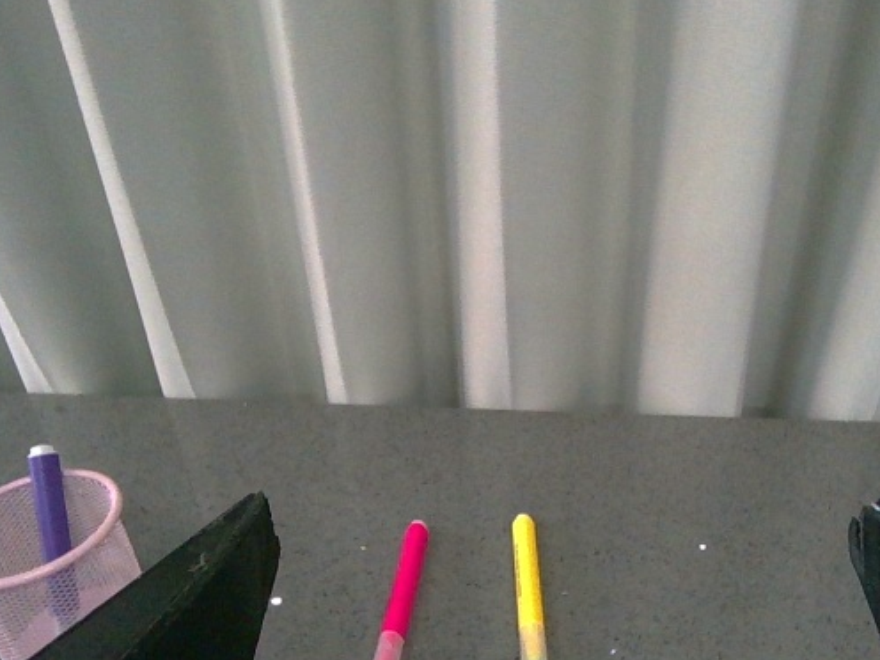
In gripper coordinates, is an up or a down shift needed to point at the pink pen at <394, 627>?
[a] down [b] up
[a]
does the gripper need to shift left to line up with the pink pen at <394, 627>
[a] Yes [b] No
[a]
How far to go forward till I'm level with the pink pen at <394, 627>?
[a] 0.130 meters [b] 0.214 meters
[b]
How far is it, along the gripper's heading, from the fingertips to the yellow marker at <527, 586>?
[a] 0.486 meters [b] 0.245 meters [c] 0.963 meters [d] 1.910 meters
[b]
